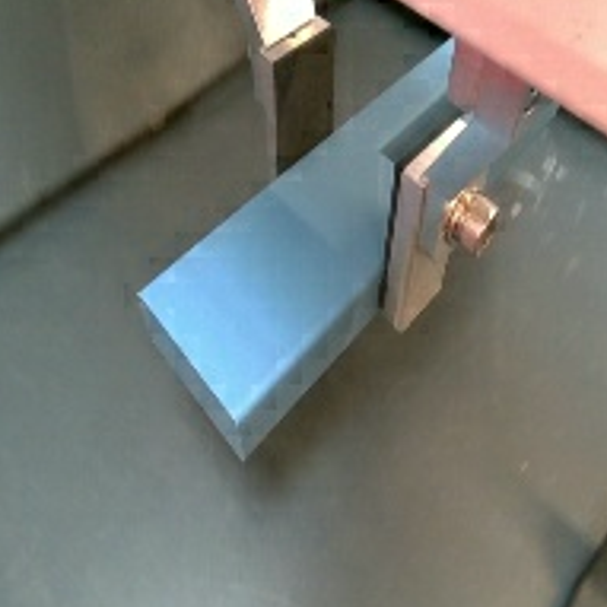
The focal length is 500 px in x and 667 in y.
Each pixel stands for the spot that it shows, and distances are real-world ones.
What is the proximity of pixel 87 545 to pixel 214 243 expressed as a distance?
0.247 feet

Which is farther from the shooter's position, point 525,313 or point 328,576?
point 525,313

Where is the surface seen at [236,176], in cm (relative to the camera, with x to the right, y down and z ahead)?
(-2.8, -4.0, 21.6)

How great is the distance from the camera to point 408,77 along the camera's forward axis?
0.565 ft

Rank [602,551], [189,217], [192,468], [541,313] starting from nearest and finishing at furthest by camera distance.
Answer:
[602,551] → [192,468] → [541,313] → [189,217]

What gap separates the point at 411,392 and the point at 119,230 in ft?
0.403

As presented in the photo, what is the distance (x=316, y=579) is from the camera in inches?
5.34

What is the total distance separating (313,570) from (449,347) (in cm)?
7.5

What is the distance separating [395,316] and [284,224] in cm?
3.5

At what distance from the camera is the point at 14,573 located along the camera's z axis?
137 mm

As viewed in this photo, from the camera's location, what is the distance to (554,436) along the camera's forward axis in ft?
0.513

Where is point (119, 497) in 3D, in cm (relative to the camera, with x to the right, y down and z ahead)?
(-5.5, 4.4, 14.8)

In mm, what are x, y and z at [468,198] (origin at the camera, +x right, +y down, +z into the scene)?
(34, -16, 103)

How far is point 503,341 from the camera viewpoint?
174mm

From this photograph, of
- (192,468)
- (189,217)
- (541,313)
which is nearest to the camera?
(192,468)

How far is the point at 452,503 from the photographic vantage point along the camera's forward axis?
0.146 m

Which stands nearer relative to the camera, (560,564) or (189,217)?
(560,564)

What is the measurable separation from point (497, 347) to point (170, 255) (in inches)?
4.88

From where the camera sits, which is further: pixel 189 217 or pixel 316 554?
pixel 189 217

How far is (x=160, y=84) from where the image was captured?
223mm

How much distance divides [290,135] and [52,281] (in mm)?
105

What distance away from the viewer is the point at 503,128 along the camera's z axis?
0.305 ft

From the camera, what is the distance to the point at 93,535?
0.466 ft
